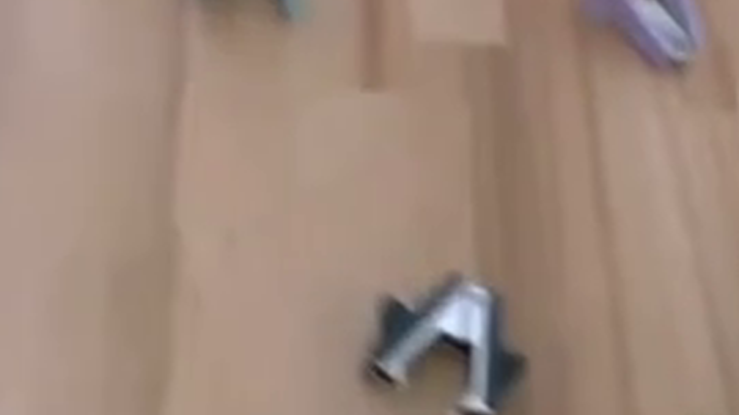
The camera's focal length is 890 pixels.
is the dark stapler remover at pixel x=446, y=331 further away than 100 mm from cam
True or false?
true
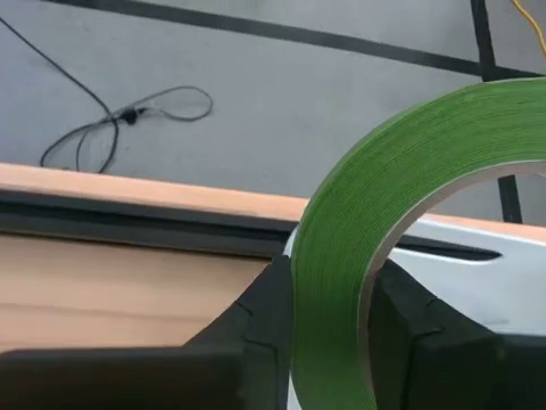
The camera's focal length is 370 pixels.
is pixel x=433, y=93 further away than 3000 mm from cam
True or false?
false
